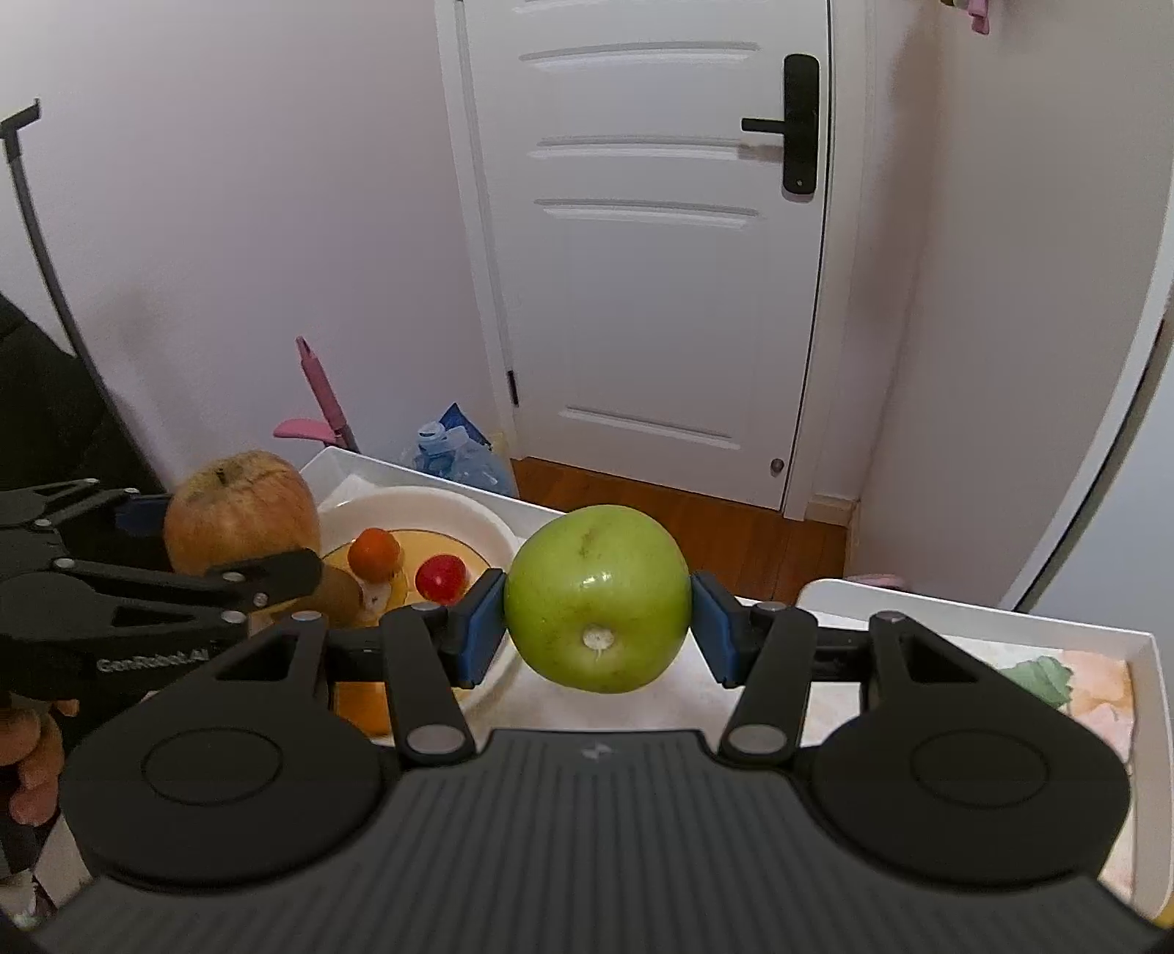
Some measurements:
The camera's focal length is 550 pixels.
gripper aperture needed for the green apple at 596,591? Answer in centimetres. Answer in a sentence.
The span of the green apple at 596,591 from edge to edge is 4 centimetres.
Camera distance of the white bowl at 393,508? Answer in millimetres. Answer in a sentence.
The distance from the camera to the white bowl at 393,508 is 379 millimetres.
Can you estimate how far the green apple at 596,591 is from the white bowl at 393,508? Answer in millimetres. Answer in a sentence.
In the real scene, the white bowl at 393,508 and the green apple at 596,591 are separated by 304 millimetres, point to point.
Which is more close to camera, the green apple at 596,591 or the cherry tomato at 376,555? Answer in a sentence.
Of the green apple at 596,591 and the cherry tomato at 376,555, the lower depth value goes to the green apple.
